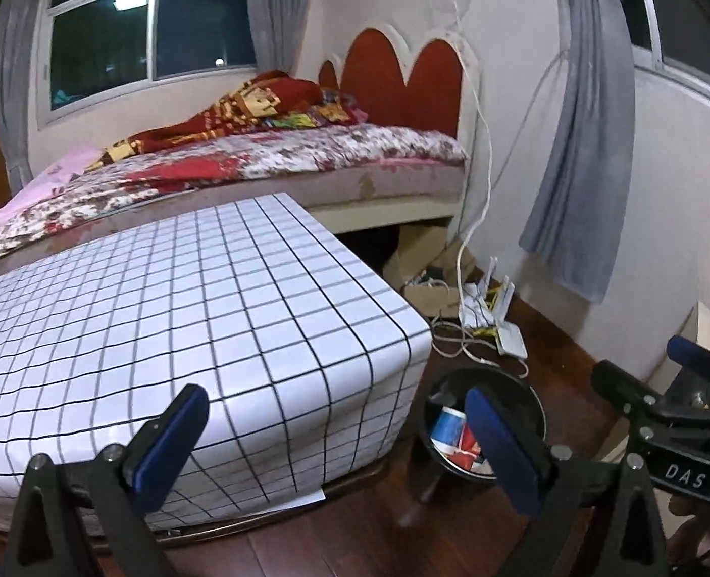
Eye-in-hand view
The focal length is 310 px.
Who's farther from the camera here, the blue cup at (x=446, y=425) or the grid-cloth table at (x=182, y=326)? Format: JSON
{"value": "blue cup"}
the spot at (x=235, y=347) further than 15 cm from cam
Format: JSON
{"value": true}
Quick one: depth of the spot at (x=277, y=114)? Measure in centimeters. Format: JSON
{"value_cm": 132}
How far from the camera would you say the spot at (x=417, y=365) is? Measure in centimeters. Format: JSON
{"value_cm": 32}
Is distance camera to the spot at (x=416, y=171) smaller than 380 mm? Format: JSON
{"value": false}
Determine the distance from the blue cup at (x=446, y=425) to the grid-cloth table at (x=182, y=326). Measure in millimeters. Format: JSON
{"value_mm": 479}
